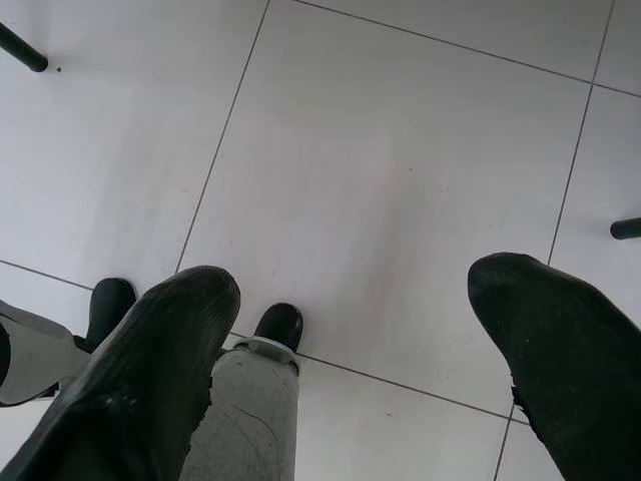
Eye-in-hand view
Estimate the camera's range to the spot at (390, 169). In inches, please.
25.9in
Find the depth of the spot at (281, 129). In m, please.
0.670m
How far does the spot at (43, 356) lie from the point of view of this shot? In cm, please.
38.2cm
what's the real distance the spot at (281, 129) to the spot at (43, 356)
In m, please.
0.455m
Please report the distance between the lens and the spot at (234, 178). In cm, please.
66.5cm
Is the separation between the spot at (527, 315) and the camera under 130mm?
yes
